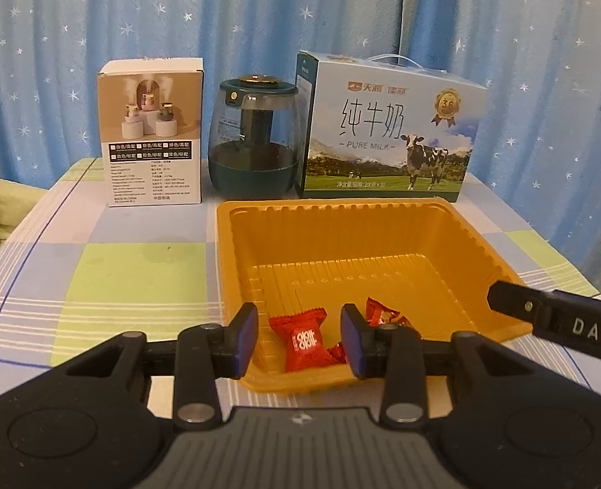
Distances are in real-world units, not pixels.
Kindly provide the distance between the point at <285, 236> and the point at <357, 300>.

About 100 millimeters.

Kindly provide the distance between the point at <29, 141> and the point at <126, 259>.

About 842 millimeters.

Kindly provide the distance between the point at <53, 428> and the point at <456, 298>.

About 385 millimeters.

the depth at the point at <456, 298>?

Maybe 364 millimeters.

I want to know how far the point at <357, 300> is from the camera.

Its depth is about 353 millimeters.

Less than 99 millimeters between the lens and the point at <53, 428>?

Yes

